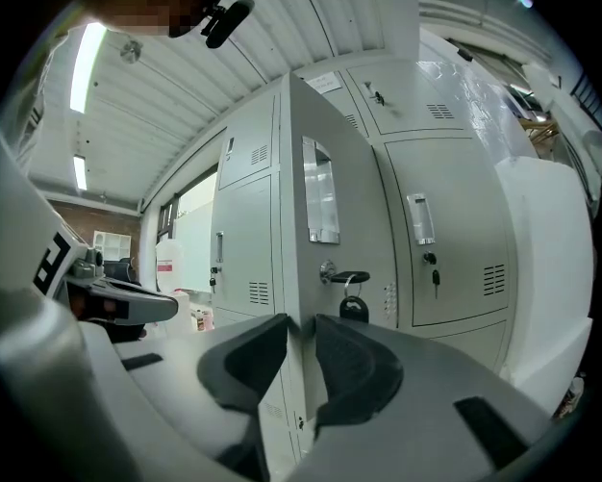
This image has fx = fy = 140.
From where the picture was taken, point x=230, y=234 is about 463 millimetres away.
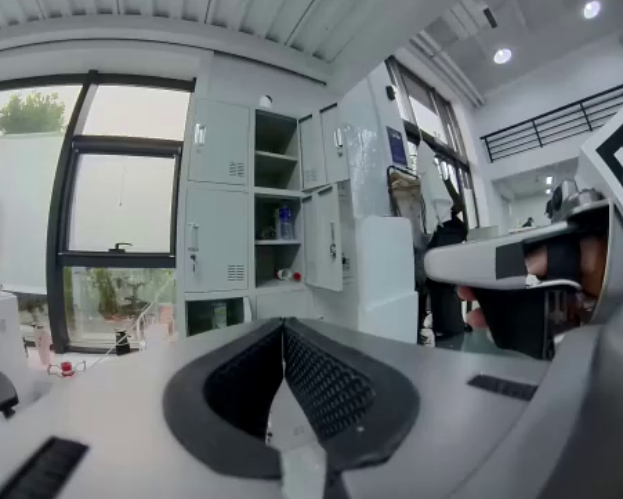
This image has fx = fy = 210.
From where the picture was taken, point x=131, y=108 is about 1052 millimetres away.
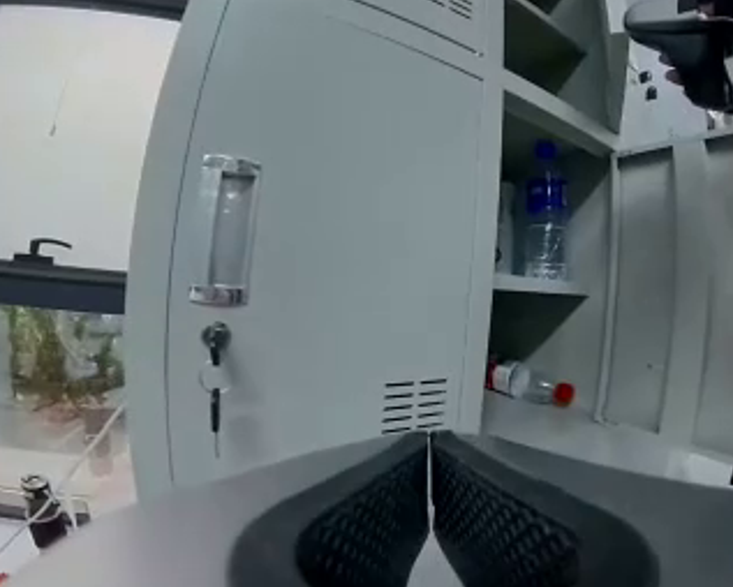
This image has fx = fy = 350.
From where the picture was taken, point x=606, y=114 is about 435 millimetres away.
